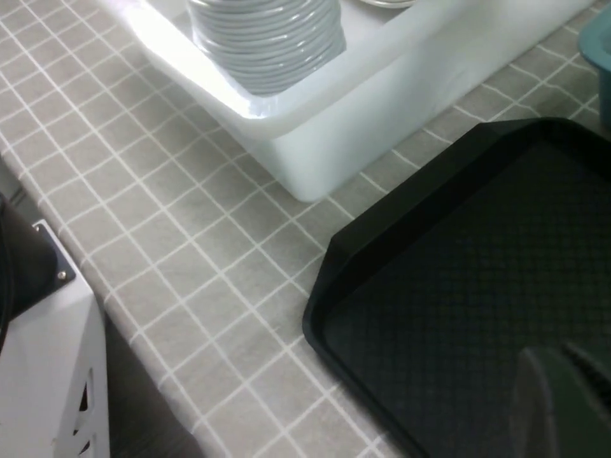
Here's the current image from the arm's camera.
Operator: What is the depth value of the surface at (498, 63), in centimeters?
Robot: 54cm.
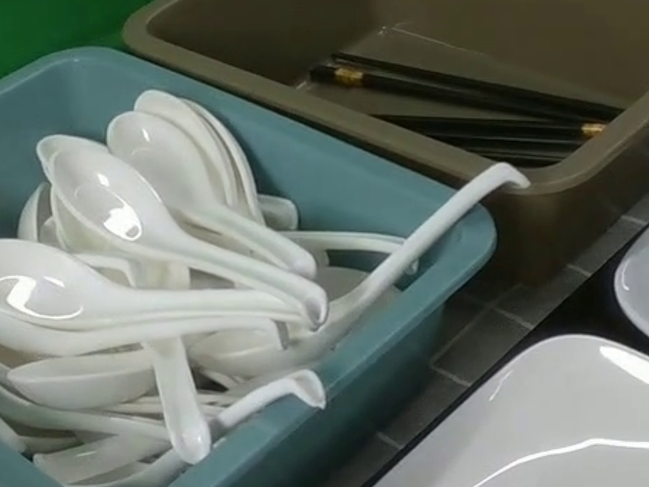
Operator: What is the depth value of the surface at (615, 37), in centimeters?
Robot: 73cm.
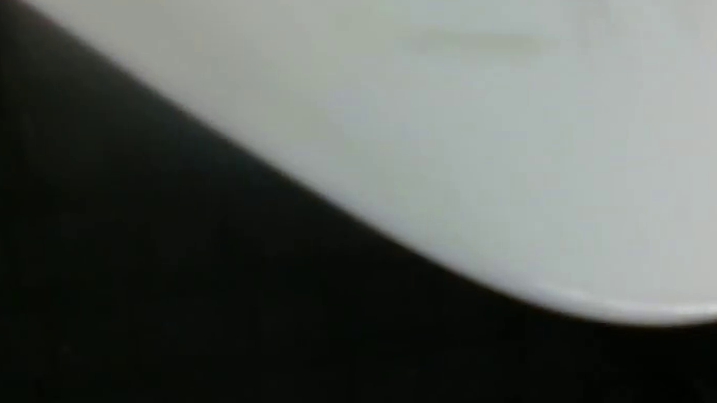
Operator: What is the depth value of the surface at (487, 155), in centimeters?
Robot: 9cm.
